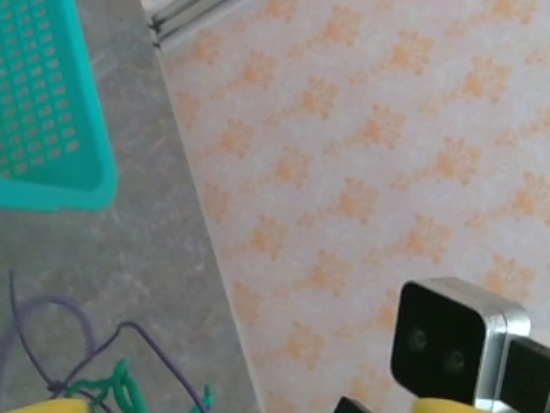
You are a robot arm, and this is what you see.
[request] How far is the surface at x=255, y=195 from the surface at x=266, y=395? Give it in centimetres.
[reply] The distance is about 25.4 centimetres.
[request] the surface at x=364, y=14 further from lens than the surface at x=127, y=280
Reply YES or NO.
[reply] YES
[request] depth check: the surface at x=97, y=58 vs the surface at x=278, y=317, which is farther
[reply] the surface at x=278, y=317
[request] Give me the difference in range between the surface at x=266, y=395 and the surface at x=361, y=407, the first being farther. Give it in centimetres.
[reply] 50.8 centimetres, approximately.
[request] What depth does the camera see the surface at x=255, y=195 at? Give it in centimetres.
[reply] 78.6 centimetres from the camera.
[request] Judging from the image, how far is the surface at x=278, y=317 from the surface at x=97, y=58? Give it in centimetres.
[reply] Just about 37.6 centimetres.
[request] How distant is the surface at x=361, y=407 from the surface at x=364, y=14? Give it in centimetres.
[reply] The distance is about 59.8 centimetres.
